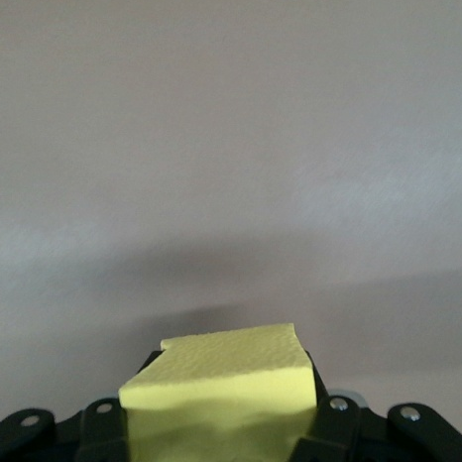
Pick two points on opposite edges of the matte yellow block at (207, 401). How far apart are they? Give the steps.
Physical span ≈ 5.8 cm
Edges: (128, 412), (314, 388)
Apparent span = sqrt((314 - 128)^2 + (412 - 388)^2) = 188 px
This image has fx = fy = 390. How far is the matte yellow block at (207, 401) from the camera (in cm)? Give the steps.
Depth = focal length * physical span / apparent span = 390 * 5.8 / 188 = 12.0 cm
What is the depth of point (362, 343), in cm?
27.1
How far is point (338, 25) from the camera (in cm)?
27.4
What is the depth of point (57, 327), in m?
0.291
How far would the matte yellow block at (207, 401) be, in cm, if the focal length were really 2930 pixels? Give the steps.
Depth = focal length * physical span / apparent span = 2930 * 5.8 / 188 = 90.4 cm
